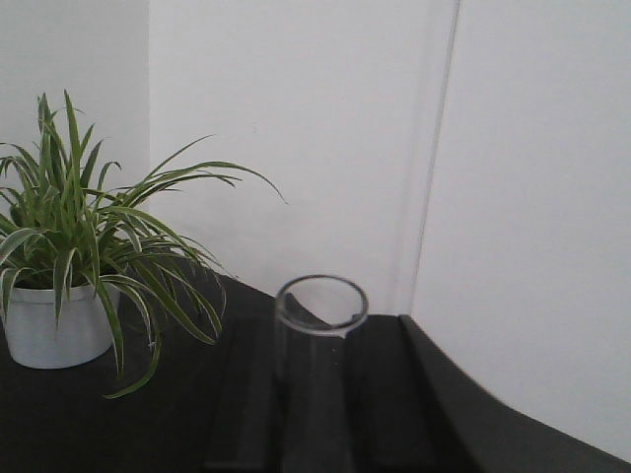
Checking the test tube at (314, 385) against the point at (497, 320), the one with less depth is the test tube at (314, 385).
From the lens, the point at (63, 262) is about 21.5 inches away.
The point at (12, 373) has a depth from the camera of 26.3 inches.
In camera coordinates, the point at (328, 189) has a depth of 34.2 inches.
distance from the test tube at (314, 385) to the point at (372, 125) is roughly 28.8 inches
